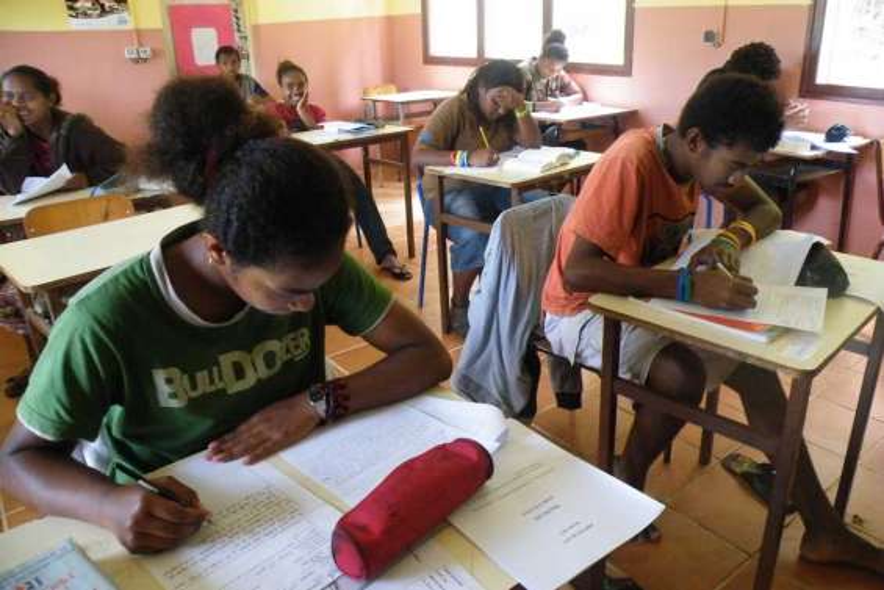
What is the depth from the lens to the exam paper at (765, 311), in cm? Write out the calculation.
Opposite edges: (650, 300), (825, 313)
Real span parallel to the image plane ≈ 34.9 cm
Apparent span = √((825 − 650)² + (313 − 300)²) = 175 px
Focal length ≈ 730 px
Depth = focal length × real span / apparent span = 730 × 34.9 / 175 = 145.6 cm
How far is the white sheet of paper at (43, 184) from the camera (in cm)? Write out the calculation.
Opposite edges: (14, 198), (73, 175)
Real span parallel to the image plane ≈ 25.8 cm
Apparent span = √((73 − 14)² + (198 − 175)²) = 63 px
Depth = focal length × real span / apparent span = 730 × 25.8 / 63 = 299.0 cm
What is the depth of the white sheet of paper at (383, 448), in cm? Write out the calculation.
Opposite edges: (281, 457), (467, 434)
Real span parallel to the image plane ≈ 26.9 cm
Apparent span = √((467 − 281)² + (457 − 434)²) = 187 px
Depth = focal length × real span / apparent span = 730 × 26.9 / 187 = 105.0 cm
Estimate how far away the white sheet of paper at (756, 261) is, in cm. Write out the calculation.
Opposite edges: (690, 241), (828, 243)
Real span parallel to the image plane ≈ 33.0 cm
Apparent span = √((828 − 690)² + (243 − 241)²) = 138 px
Depth = focal length × real span / apparent span = 730 × 33.0 / 138 = 174.6 cm
